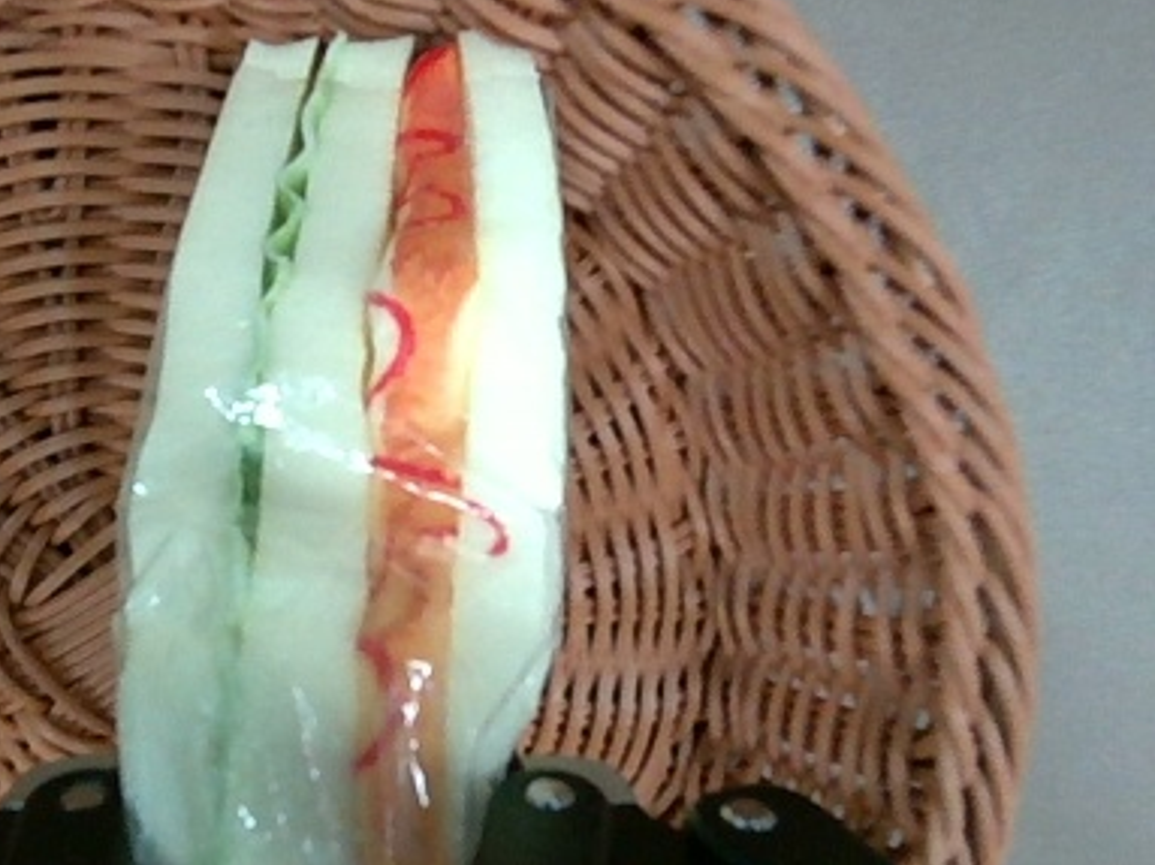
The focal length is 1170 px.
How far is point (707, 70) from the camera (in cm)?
16.3
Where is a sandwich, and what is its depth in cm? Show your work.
Location: (360, 519)
Edges: (125, 537), (562, 547)
Size in the image = √((562 − 125)² + (547 − 537)²) = 437 px
Real size ≈ 4.8 cm
Depth = focal length × real size / size in the image = 1170 × 4.8 / 437 = 12.9 cm
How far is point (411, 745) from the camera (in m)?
0.12
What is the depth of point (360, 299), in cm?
14.1
